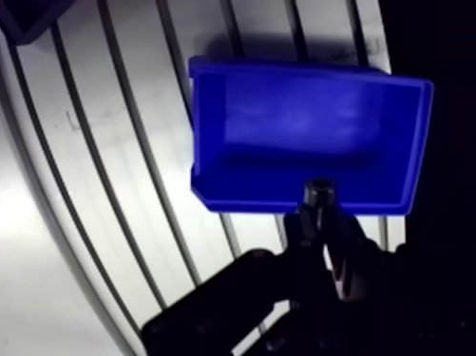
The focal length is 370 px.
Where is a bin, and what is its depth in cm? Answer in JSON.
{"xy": [252, 184], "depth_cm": 28.0}
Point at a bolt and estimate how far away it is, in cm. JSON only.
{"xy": [320, 192], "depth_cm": 16.8}
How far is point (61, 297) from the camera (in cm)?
36.8
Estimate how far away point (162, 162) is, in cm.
31.7
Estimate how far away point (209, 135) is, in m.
0.28
